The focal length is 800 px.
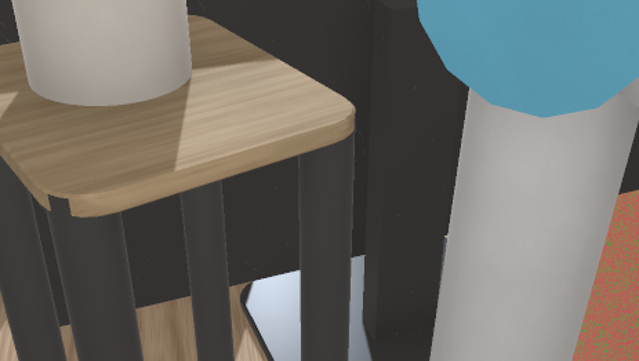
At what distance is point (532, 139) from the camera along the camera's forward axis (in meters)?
0.234

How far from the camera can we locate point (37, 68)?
291 mm

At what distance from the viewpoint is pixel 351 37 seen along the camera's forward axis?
522 millimetres

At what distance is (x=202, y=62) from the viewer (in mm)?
327

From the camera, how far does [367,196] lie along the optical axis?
0.587 metres

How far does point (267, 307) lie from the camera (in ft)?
2.184

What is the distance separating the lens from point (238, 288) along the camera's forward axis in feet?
2.312

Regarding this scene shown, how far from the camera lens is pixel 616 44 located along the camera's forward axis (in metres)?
0.195

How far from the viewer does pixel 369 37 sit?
0.527 metres
